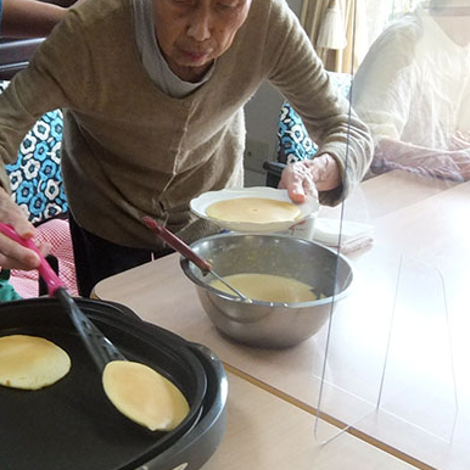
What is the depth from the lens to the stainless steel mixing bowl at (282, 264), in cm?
119.9
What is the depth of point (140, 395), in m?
0.94
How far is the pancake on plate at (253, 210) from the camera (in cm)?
133.0
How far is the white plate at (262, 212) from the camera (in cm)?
135.8
